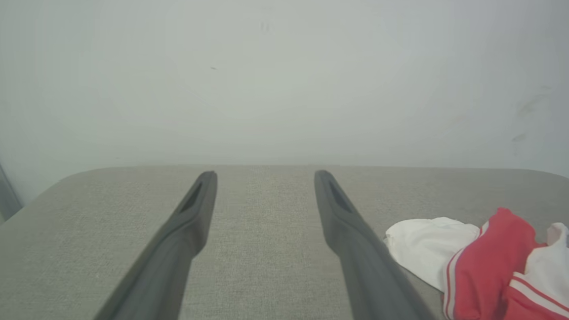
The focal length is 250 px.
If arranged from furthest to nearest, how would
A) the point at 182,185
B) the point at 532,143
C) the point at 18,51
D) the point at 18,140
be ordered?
the point at 532,143 > the point at 18,140 > the point at 18,51 > the point at 182,185

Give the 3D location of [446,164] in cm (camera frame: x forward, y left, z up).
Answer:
(72.4, -46.4, -1.2)

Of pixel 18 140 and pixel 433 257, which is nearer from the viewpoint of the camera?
pixel 433 257

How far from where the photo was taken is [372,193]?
0.412 metres

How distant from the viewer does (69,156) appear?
607 millimetres

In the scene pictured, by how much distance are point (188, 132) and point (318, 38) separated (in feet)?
1.234

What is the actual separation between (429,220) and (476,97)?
47.6cm

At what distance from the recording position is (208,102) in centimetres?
57.9

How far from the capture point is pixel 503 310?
0.206 m

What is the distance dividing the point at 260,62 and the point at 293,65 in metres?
0.073

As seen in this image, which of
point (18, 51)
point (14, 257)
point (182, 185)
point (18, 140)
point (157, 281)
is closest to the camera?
point (157, 281)

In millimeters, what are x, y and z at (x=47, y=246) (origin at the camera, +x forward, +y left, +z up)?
(278, 289, -106)

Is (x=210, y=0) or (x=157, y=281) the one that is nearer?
(x=157, y=281)

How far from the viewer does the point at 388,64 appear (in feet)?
1.909

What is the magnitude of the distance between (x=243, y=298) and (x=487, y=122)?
770 millimetres

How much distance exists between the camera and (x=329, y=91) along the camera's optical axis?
0.596m

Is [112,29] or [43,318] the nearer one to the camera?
[43,318]

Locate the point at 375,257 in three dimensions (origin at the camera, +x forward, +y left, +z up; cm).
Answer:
(6.6, -2.4, -2.6)

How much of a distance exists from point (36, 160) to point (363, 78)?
864 mm

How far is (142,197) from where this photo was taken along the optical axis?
37.1 centimetres

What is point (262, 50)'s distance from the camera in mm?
541

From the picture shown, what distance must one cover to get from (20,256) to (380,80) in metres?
0.703

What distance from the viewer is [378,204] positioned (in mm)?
383
